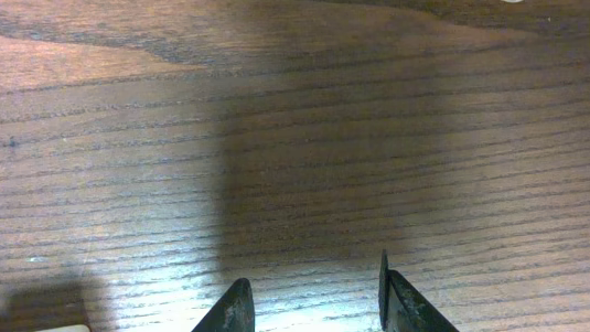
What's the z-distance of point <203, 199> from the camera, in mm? about 111 millimeters
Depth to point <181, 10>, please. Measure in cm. about 10.9 centimeters
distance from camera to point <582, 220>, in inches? about 4.4 inches
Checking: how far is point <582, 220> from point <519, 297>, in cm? about 3.2 centimeters
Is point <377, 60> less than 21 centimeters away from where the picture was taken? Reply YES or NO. YES
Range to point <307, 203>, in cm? about 11.1 centimeters
